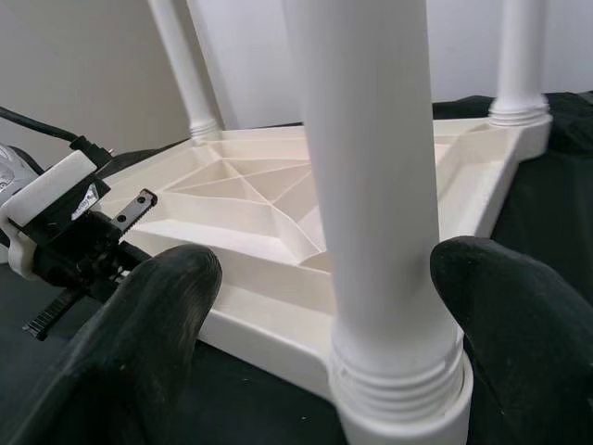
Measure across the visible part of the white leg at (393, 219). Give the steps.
Physical size ≈ 3.2 cm
Edge pixels: (324, 228), (436, 214)
Size in pixels = √((436 - 324)² + (228 - 214)²) = 113 px
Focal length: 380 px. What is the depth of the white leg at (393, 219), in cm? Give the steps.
Depth = focal length × physical size / size in pixels = 380 × 3.2 / 113 = 10.8 cm
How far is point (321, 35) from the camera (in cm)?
8.9
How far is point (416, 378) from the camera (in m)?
0.115
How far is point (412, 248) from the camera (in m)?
0.105
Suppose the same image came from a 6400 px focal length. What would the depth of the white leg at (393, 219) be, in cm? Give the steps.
Depth = focal length × physical size / size in pixels = 6400 × 3.2 / 113 = 181.2 cm
